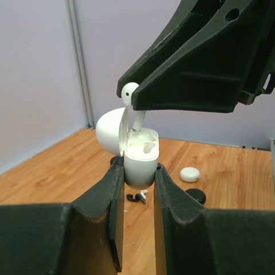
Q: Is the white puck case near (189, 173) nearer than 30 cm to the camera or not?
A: Nope
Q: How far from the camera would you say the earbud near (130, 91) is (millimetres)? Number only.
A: 145
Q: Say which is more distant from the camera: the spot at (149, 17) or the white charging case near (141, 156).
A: spot at (149, 17)
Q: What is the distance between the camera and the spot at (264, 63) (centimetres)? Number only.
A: 15.8
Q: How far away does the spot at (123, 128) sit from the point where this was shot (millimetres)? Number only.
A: 134
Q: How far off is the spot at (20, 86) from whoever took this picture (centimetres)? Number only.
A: 71.2
